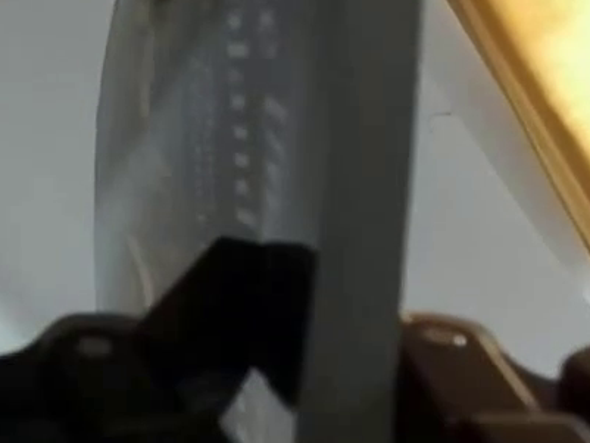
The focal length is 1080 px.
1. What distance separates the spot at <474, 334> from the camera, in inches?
5.3 inches.
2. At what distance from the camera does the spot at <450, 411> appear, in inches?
4.6 inches.
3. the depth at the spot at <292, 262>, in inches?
5.7 inches.
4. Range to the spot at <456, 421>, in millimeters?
112 millimeters.
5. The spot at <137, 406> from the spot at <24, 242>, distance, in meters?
1.068 meters.
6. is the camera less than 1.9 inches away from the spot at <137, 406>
No.
